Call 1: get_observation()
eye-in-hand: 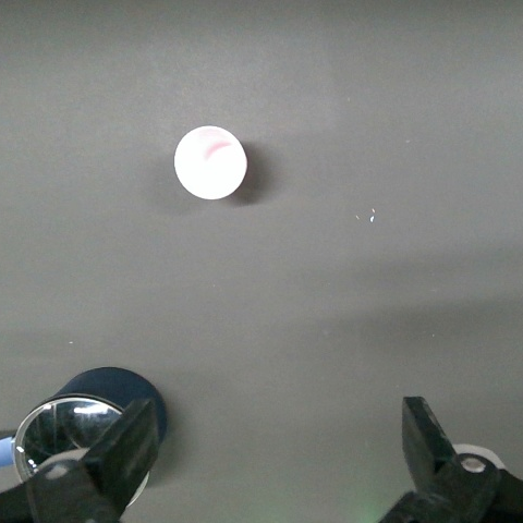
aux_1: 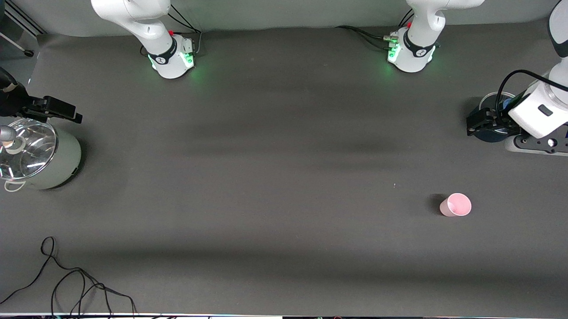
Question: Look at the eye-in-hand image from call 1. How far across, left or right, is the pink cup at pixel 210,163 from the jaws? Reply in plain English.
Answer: Looks like 9.8 cm to the left.

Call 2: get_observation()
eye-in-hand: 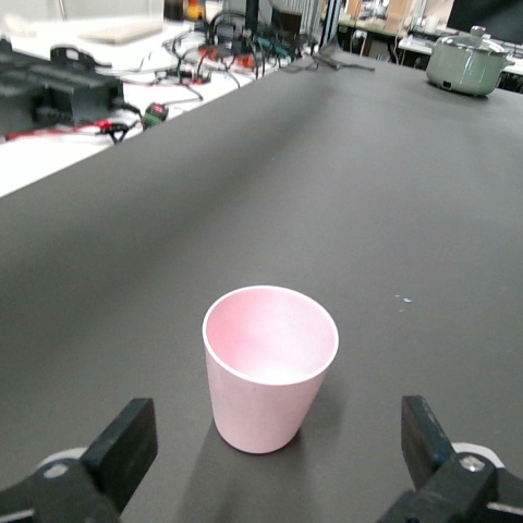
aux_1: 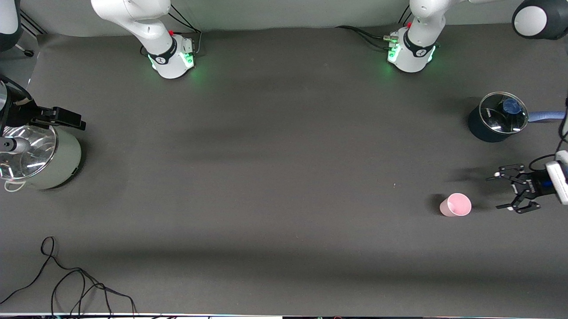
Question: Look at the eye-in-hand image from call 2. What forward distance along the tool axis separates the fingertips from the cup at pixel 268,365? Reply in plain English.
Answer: Around 13.0 cm to go.

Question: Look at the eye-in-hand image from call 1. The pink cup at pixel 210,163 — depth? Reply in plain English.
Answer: Its depth is about 47.1 cm.

